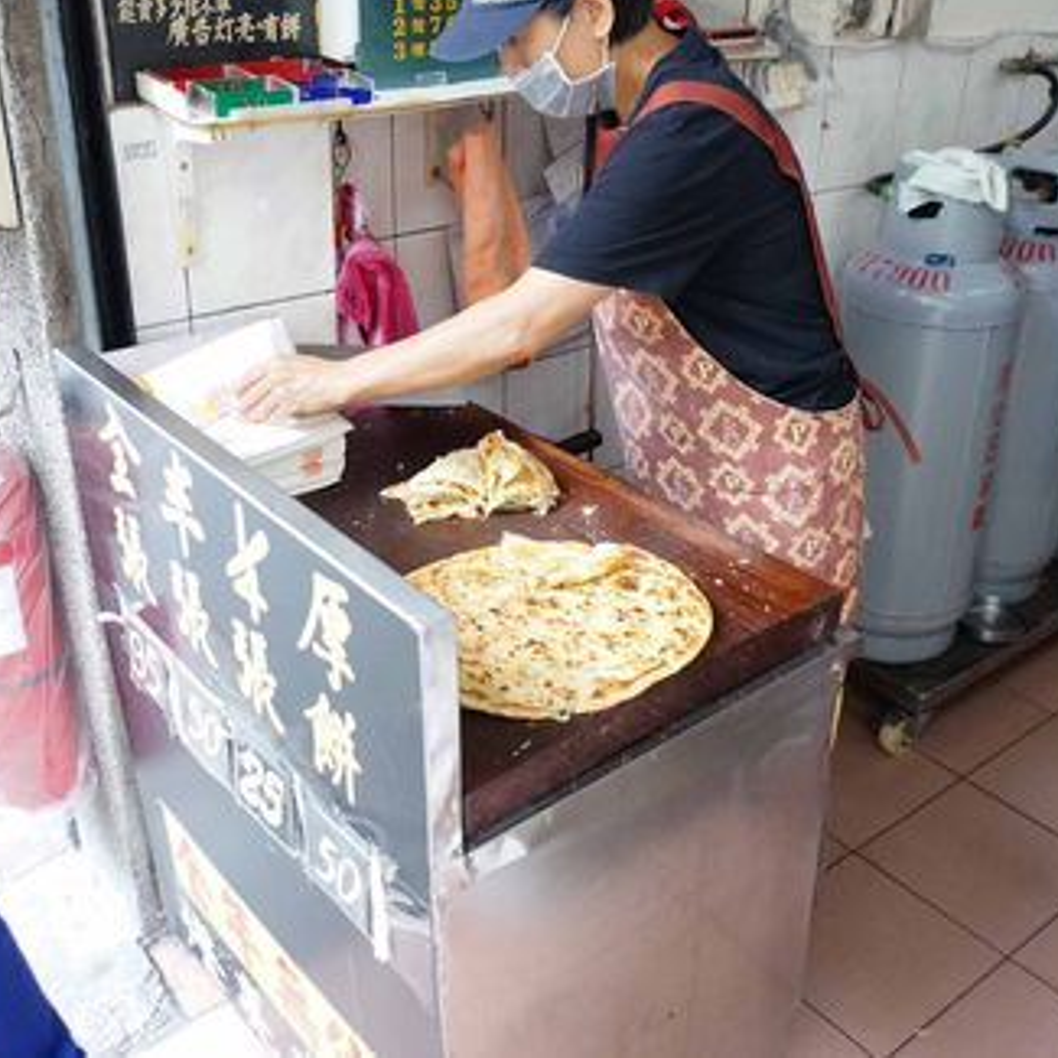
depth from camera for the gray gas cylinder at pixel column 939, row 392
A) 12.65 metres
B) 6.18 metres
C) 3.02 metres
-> C
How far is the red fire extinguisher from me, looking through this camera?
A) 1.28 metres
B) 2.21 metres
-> B
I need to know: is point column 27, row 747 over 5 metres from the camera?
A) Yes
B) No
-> B
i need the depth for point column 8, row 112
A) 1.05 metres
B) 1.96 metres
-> B
